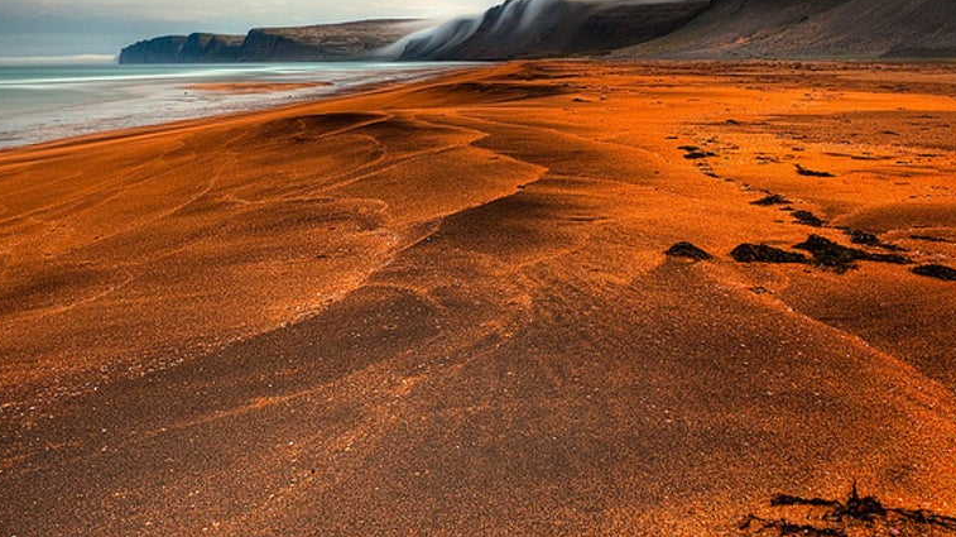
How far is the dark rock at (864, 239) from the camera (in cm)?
576.6
